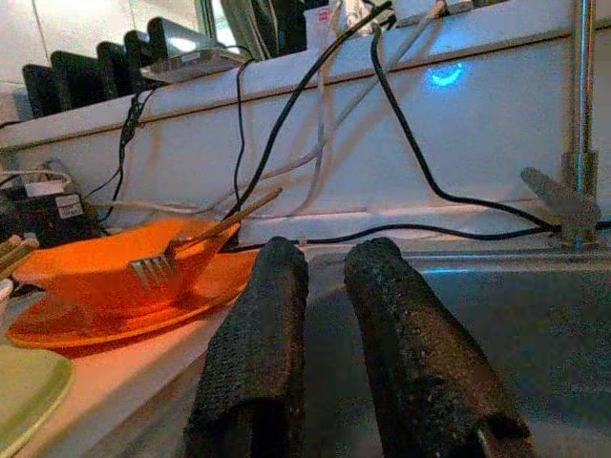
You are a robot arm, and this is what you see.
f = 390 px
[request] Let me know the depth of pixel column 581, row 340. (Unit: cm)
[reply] 32.5
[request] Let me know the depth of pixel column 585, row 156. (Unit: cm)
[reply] 33.1
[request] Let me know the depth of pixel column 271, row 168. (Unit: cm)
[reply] 48.6
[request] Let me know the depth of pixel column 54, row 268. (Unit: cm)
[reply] 34.9
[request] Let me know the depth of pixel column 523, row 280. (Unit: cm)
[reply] 33.4
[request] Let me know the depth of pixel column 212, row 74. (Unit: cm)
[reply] 48.3
